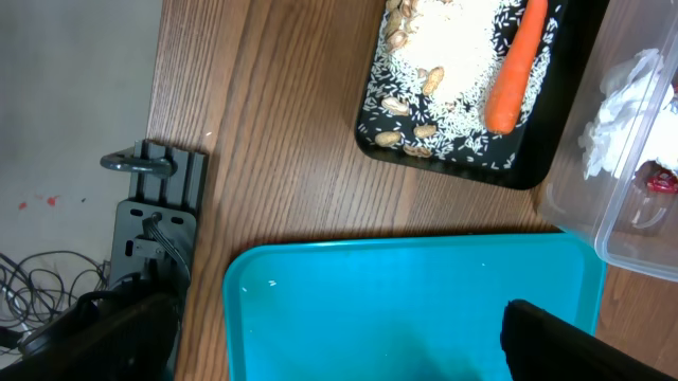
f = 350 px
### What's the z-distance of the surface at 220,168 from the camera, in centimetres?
32.8 centimetres

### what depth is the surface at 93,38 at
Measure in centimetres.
100.2 centimetres

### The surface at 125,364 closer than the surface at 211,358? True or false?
true

